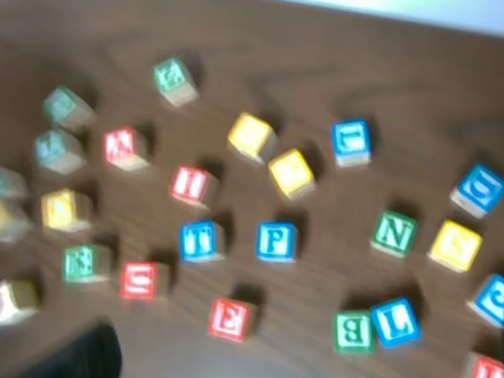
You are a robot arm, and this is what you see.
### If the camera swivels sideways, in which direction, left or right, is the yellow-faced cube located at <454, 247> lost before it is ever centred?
left

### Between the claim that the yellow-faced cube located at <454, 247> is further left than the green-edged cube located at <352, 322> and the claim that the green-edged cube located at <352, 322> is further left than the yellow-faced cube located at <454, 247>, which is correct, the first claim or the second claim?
the second claim

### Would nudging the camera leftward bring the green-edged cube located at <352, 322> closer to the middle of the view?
no

